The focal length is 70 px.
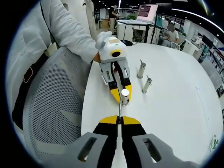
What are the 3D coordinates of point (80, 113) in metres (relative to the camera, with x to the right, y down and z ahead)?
(-0.132, 0.107, 0.240)

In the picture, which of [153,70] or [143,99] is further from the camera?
[153,70]

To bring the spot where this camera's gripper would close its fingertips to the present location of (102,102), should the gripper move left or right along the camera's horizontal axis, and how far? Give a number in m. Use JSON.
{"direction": "left", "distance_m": 0.046}

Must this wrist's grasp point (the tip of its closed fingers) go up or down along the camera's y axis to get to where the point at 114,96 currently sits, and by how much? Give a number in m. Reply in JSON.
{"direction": "up", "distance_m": 0.030}

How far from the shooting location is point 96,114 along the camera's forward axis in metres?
0.20

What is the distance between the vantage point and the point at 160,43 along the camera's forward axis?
1.67 m

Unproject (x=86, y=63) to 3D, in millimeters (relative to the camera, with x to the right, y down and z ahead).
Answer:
(-142, -101, 320)

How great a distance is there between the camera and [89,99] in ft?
0.75

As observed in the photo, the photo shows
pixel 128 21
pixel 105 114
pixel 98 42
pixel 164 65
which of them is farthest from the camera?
pixel 128 21

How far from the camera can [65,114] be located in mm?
182

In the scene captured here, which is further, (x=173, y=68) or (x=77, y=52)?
(x=173, y=68)

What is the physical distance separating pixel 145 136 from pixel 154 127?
0.17 m

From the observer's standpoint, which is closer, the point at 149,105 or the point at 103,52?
the point at 103,52

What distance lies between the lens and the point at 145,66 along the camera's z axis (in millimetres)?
233

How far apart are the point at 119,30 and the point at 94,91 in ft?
6.92

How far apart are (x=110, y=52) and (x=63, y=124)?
0.804 feet

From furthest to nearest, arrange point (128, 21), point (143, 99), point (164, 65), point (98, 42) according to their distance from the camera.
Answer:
point (128, 21)
point (164, 65)
point (143, 99)
point (98, 42)

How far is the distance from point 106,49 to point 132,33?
1.95m

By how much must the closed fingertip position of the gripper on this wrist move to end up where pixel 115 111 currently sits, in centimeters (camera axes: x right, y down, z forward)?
(-0.7, 1.7, 8.0)

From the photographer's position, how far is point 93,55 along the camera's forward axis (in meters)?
0.24

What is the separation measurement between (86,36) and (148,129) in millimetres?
379

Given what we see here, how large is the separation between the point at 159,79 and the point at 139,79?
0.301ft

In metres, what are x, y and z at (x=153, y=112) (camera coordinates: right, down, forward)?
(0.114, 0.086, 0.199)

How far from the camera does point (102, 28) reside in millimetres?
4118

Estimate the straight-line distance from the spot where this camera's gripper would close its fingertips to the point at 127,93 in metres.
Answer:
0.06

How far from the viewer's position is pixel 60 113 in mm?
165

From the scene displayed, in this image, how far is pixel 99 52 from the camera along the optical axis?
178 millimetres
